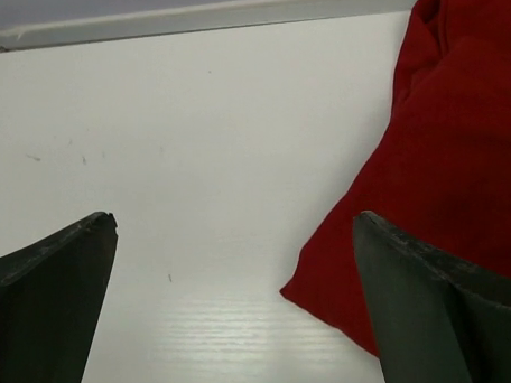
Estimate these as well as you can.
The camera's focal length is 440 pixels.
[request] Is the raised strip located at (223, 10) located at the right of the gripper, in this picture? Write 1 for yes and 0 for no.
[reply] 0
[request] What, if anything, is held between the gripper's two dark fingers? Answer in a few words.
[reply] Nothing; the gripper is open
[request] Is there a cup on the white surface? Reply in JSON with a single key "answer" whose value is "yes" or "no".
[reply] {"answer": "no"}
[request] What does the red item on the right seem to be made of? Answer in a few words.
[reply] Soft fabric or cloth
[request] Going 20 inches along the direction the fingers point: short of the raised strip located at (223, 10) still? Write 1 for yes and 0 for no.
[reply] 0
